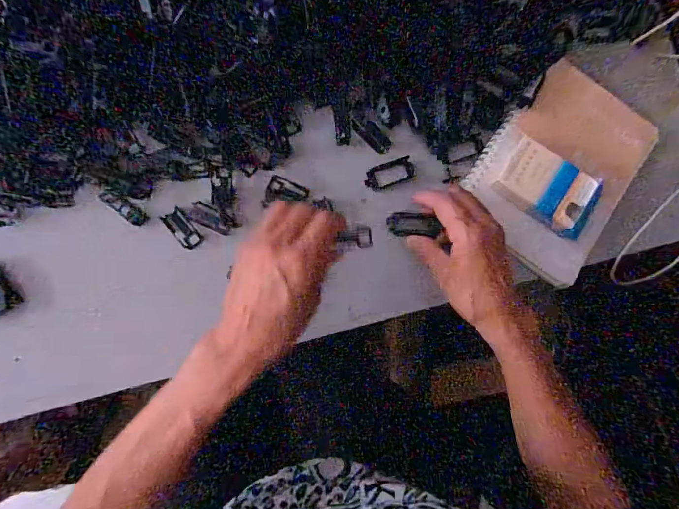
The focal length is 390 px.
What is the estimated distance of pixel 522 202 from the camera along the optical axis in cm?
35.9

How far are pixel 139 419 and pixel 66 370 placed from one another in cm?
13.6

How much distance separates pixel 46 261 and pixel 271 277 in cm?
24.0

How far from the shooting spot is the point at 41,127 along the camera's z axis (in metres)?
0.35

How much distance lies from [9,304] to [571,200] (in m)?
0.51

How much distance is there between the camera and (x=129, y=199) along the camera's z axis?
0.37 meters

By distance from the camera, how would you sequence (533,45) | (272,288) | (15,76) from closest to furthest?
(272,288) → (15,76) → (533,45)

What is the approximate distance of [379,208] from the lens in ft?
1.26

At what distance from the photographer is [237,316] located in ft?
0.90

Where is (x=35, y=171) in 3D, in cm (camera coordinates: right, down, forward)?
(-26.8, -7.5, 35.9)

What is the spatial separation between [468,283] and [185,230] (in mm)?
259

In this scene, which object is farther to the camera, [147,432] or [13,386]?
[13,386]

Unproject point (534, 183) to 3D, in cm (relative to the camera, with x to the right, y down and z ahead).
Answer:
(18.6, -6.8, 35.5)

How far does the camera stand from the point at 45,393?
0.37m

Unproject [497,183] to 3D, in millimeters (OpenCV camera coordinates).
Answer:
(153, -69, 361)

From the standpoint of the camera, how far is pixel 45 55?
333 millimetres

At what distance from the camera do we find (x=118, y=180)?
0.37 m

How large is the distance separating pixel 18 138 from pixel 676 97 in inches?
26.62

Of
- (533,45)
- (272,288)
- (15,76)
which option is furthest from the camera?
(533,45)

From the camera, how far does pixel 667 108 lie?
42.2cm

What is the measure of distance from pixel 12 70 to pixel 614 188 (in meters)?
0.56

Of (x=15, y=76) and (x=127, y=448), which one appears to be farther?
(x=15, y=76)

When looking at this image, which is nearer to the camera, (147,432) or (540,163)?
(147,432)
